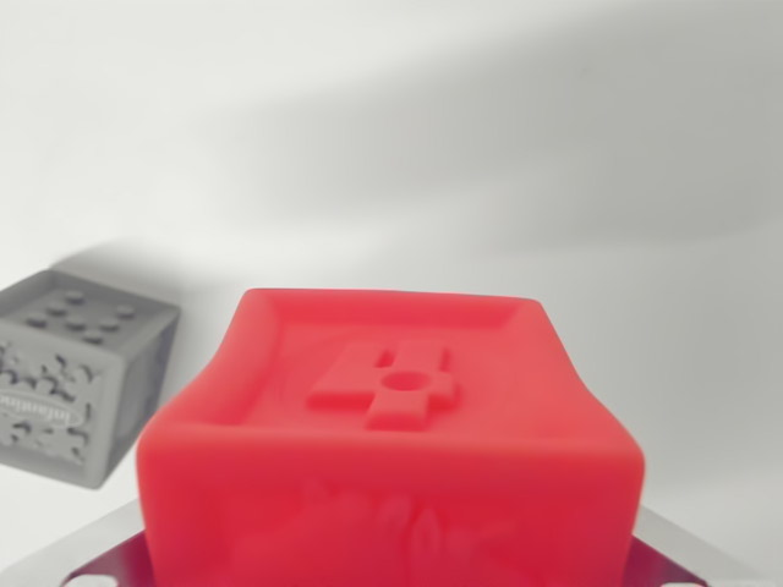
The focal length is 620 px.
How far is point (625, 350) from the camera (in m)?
0.257
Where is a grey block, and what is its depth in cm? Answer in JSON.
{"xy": [86, 345], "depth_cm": 20.7}
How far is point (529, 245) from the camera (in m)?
0.245
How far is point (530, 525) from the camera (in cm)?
7.4
